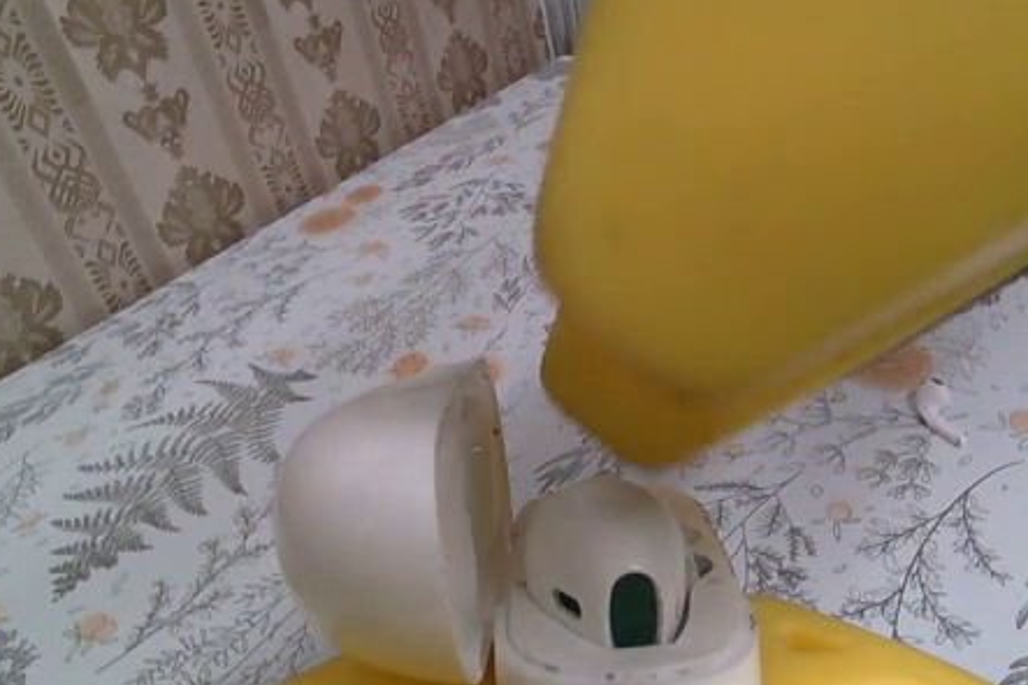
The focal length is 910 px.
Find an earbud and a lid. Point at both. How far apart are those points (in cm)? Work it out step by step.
Earbud: pixel (934, 395), depth ≈ 39.8 cm
Lid: pixel (393, 521), depth ≈ 6.0 cm
Difference across the image ≈ 15.9 cm
Depth difference = 39.8 − 6.0 = 33.8 cm
Total distance = √(difference across the image² + depth difference²) = √(15.9² + 33.8²) = 37.4 cm
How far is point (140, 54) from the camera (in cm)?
56.6
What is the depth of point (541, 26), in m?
0.889
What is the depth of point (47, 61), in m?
0.522
